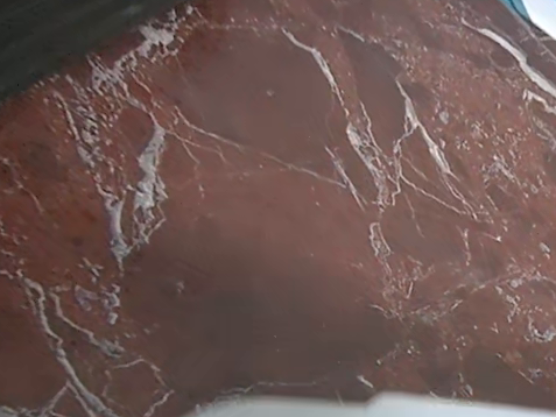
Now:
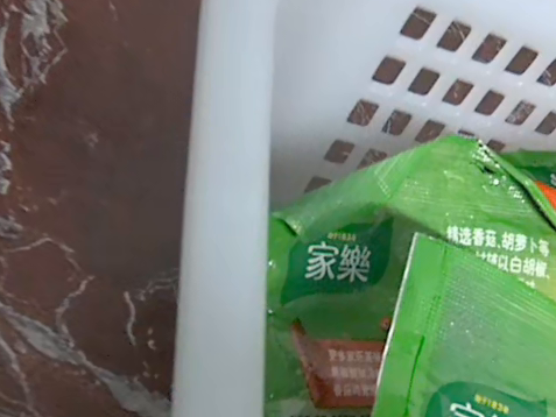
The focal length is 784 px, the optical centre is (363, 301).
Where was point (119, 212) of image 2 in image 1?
[195, 343]
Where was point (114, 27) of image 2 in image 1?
[201, 203]
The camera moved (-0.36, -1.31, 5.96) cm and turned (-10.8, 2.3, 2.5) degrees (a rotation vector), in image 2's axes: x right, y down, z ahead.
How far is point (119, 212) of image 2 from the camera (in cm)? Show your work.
In image 1: (195, 343)
Lens distortion: small
With the camera's turn undone = (195, 343) rotated by (10.8, -2.3, -2.5) degrees = (159, 202)
Disparity in x = 159 - 119 = 40 px
Pixels from centre = 159 - 363 = -204 px
Depth = (focal length · move right - pixels from centre · move ahead) / disparity = (784 · (-0.36) - (-204) · 5.96) / 40 = (-282.24 - (-1215.84)) / 40 = 933.6 / 40 = 23.3 cm
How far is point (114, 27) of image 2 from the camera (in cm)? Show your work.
In image 1: (201, 203)
Lens distortion: small, but non-square pixels can throw off triangulation
Depth by eye ≈ 24.6 cm
